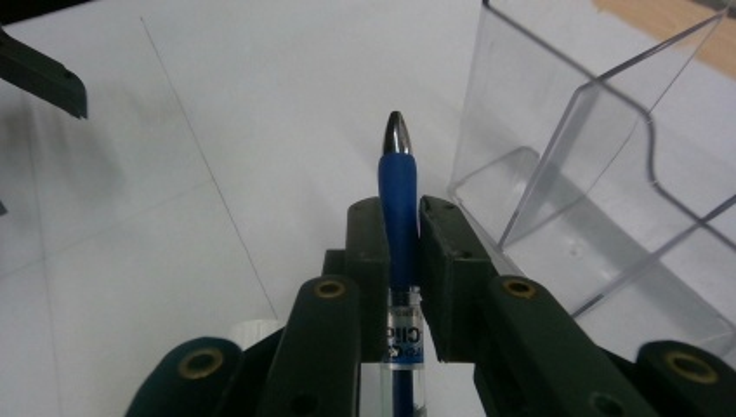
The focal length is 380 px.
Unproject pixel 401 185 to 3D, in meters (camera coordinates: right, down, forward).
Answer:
(0.008, -0.006, 0.093)

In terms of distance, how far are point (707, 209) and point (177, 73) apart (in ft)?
1.06

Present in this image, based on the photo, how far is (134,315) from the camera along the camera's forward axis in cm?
17.1

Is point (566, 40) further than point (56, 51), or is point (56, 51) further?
point (56, 51)

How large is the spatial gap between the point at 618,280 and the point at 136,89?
1.006 feet

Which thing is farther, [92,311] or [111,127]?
[111,127]

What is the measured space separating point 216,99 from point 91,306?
140 mm

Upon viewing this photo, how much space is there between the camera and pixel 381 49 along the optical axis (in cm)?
26.4

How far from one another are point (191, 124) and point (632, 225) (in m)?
0.25

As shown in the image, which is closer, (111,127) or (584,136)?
(584,136)

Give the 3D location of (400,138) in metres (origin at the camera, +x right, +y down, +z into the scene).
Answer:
(0.009, -0.018, 0.099)

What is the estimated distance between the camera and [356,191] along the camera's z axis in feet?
0.66

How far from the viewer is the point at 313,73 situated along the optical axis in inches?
10.01

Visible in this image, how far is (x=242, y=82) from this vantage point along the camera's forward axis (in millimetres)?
254

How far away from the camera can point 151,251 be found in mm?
189

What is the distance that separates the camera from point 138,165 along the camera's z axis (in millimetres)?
220

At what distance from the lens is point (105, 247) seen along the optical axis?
0.19 meters
